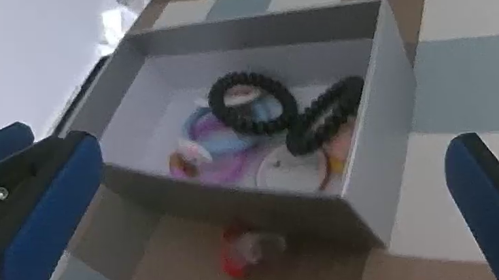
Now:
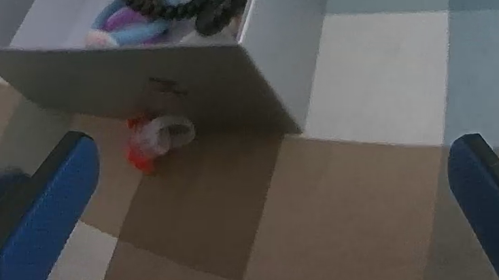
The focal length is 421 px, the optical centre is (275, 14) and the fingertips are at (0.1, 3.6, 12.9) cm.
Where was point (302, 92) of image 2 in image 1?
[388, 212]
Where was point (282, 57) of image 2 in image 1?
[375, 190]
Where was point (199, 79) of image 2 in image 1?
[298, 210]
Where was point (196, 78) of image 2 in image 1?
[296, 209]
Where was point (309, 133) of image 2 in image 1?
[394, 249]
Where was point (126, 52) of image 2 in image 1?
[235, 190]
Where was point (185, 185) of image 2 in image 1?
out of view
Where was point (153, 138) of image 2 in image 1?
[247, 249]
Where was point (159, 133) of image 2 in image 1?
[252, 245]
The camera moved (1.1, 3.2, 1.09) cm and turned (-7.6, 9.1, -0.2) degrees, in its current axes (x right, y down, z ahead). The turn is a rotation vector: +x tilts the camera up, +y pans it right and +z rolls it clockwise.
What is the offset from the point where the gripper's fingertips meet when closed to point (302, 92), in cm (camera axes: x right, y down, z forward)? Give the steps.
In image 1: (388, 212)
Lens distortion: too large to triangulate
Depth ≈ 16.3 cm
Right of the camera = (x - centre x) * depth / focal length = (302 - 275) * 16.3 / 421 = 1.0 cm
Down from the camera = (y - centre y) * depth / focal length = (92 - 14) * 16.3 / 421 = 3.0 cm
Offset = (right, down, depth) - fingertips = (1.0, 3.0, 16.3) - (0.1, 3.6, 12.9) = (0.9, -0.6, 3.4) cm
Would the fingertips close on that exact spot? no
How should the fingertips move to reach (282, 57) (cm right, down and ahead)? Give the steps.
In image 1: (375, 190)
Lens distortion: too large to triangulate
Depth ≈ 14.7 cm
Right of the camera = (x - centre x) * depth / focal length = (282 - 275) * 14.7 / 421 = 0.2 cm
Down from the camera = (y - centre y) * depth / focal length = (57 - 14) * 14.7 / 421 = 1.5 cm
Offset = (right, down, depth) - fingertips = (0.2, 1.5, 14.7) - (0.1, 3.6, 12.9) = (0.1, -2.1, 1.8) cm
Would the fingertips close on that exact spot? no
